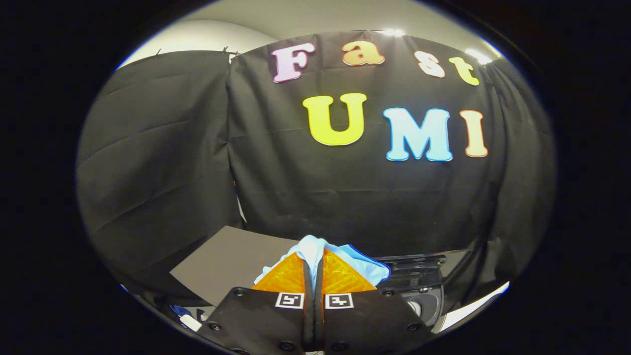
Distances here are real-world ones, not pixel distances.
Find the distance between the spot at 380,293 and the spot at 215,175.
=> The spot at 380,293 and the spot at 215,175 sit about 39.0 inches from each other.
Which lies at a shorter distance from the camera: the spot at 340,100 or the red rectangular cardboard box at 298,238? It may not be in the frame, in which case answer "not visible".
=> not visible
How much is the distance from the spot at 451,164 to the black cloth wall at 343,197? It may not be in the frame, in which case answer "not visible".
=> The black cloth wall at 343,197 lies at a distance from the spot at 451,164 of about 25.7 inches.
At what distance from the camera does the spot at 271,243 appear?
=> From the lens, the spot at 271,243 is about 16.9 inches away.
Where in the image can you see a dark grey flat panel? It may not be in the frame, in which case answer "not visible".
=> 228,262
